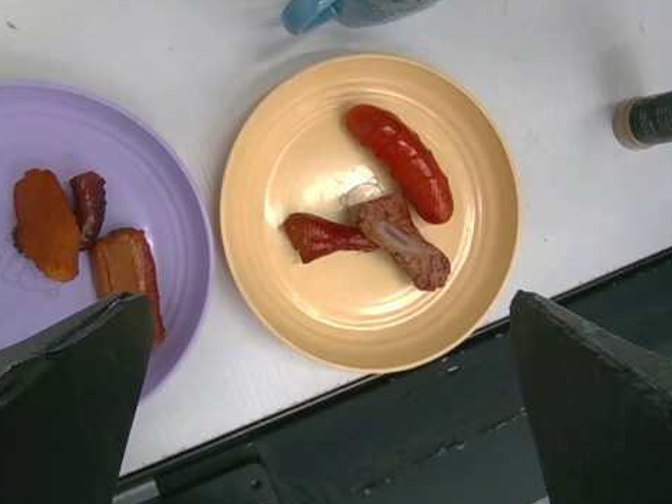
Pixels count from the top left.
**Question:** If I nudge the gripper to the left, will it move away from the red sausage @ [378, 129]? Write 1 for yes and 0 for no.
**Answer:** 1

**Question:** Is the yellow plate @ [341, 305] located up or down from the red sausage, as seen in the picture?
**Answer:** Down

